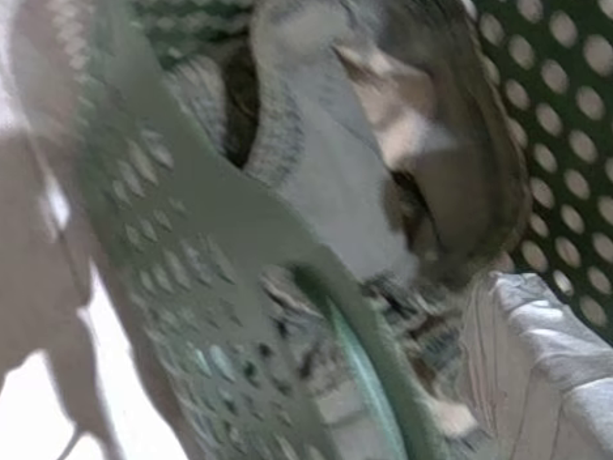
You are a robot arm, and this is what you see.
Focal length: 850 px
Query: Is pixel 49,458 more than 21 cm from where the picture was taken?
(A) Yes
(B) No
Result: A
